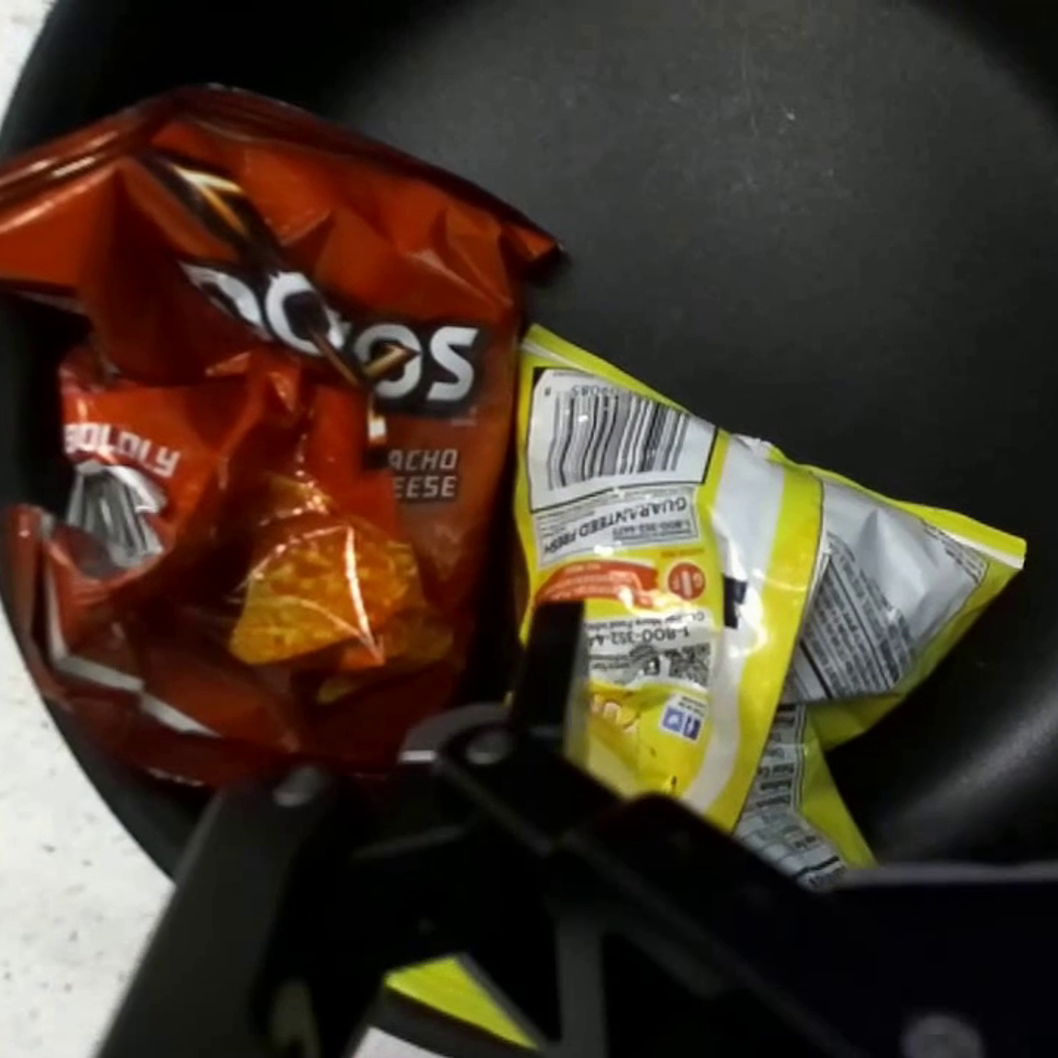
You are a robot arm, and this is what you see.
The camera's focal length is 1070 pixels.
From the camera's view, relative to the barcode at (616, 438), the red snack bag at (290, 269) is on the left.
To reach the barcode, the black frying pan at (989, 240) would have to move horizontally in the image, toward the left.
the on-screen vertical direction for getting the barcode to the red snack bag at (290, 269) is up
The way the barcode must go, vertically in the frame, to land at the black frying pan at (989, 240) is up.
